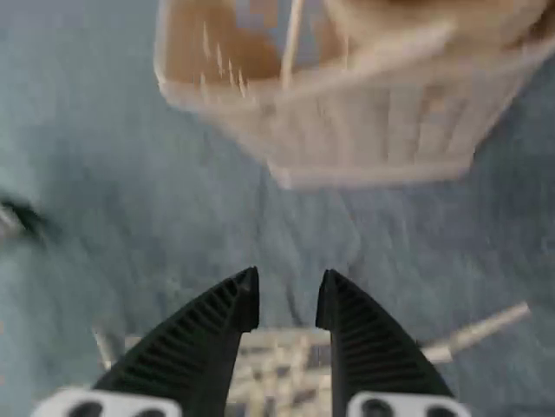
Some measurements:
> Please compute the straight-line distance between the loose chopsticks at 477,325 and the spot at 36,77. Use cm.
50.0
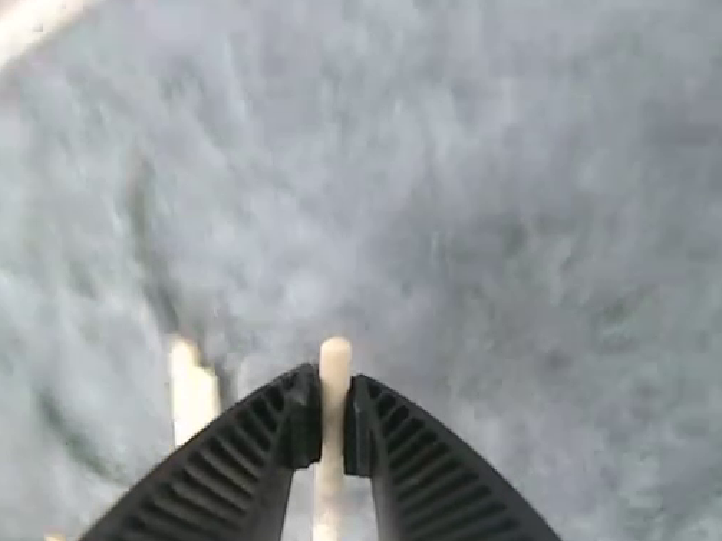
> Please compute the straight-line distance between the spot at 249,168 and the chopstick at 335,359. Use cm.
6.2
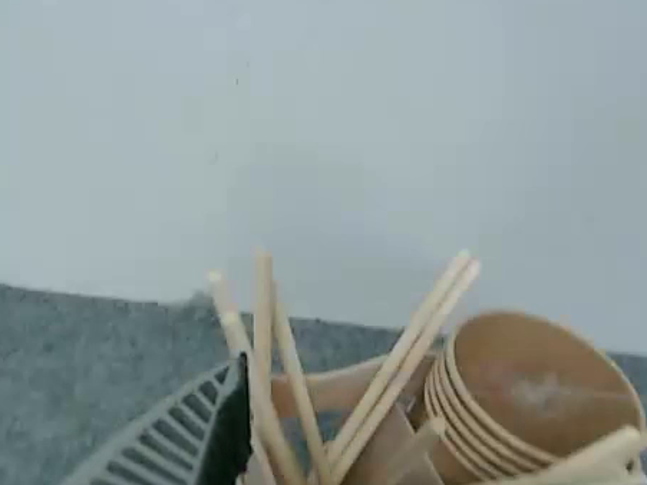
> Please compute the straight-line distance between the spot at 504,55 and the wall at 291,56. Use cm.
12.3
